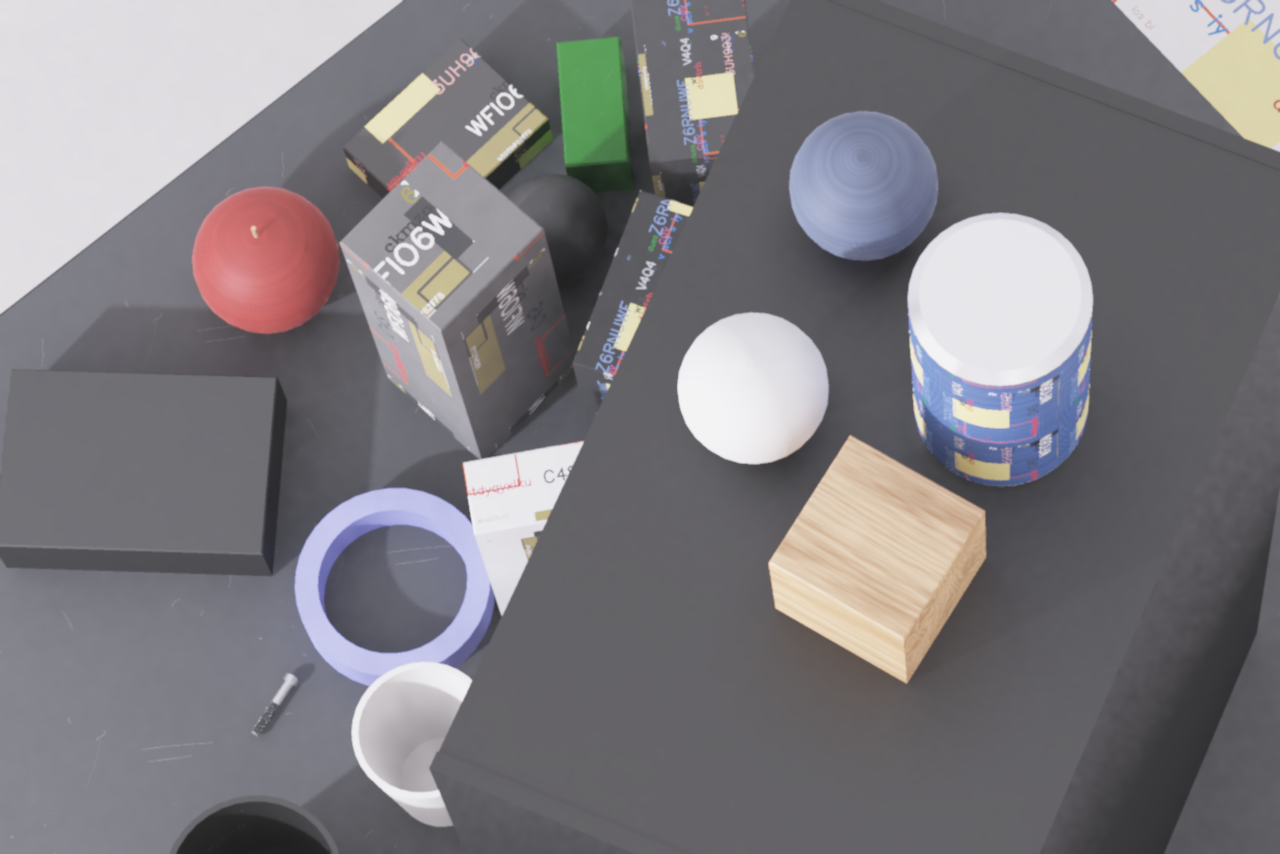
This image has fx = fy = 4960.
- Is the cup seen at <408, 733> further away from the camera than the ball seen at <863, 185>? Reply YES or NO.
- YES
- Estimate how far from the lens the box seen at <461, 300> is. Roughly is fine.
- 2.4 m
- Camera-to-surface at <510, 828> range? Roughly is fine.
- 1.9 m
